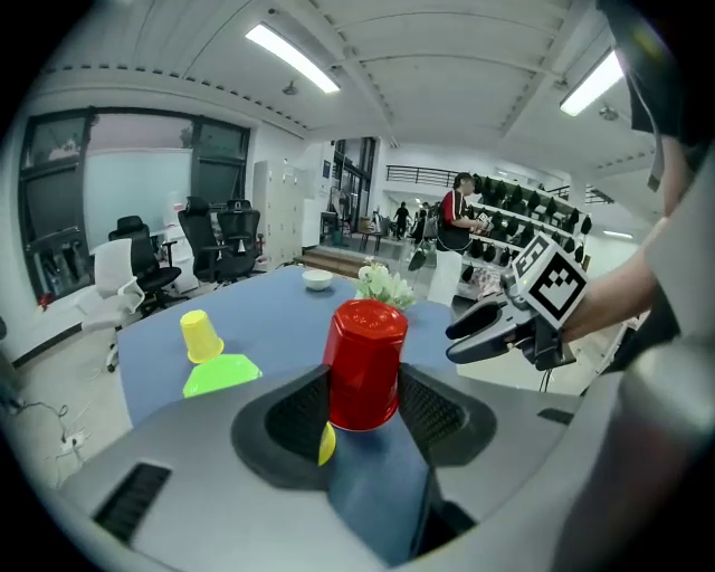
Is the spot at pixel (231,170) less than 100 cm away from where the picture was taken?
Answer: No.
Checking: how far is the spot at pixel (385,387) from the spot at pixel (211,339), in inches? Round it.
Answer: ~13 in.
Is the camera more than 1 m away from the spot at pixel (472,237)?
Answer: Yes.
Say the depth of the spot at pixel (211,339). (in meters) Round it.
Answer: ~0.24 m.
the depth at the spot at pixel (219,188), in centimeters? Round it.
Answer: ~212 cm.
